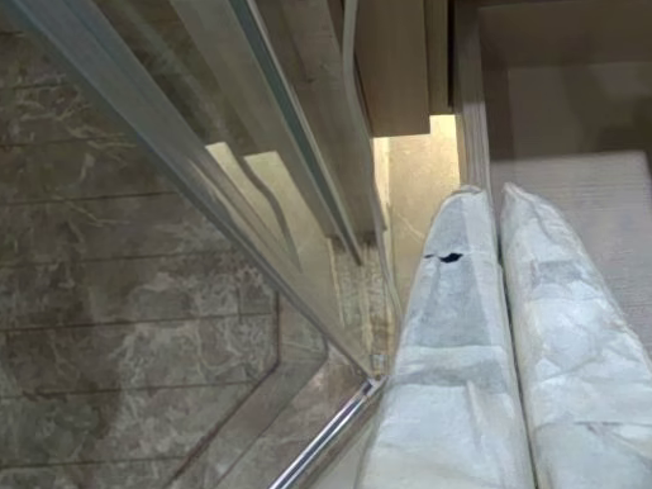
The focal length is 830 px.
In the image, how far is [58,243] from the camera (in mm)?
980

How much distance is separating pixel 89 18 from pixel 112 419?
2.516 ft

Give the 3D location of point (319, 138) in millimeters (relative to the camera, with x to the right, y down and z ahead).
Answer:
(-3, -78, 618)

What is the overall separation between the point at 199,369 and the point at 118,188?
235 millimetres

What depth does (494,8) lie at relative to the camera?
618mm

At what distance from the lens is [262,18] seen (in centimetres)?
43.5

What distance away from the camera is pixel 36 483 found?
91.1 centimetres

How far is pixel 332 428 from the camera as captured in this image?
883mm

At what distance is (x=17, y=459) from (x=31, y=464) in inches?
0.65

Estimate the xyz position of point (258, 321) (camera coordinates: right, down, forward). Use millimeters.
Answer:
(-72, 85, 929)

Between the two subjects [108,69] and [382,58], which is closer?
[108,69]

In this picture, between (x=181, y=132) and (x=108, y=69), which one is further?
(x=181, y=132)

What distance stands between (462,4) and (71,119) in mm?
545

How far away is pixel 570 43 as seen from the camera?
68.2 centimetres

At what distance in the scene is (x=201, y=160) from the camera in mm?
297

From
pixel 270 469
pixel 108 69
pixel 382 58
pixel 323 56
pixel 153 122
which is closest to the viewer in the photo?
pixel 108 69

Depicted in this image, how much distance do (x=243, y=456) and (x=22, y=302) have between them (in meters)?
0.307

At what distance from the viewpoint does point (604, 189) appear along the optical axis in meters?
0.688

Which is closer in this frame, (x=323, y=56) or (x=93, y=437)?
(x=323, y=56)

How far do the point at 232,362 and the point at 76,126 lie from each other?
0.329m

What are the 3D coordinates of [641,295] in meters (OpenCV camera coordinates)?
(0.263, 0.043, 0.665)

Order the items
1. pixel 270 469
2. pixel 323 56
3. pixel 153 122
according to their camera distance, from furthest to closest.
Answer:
pixel 270 469, pixel 323 56, pixel 153 122

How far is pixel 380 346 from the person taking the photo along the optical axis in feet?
2.918
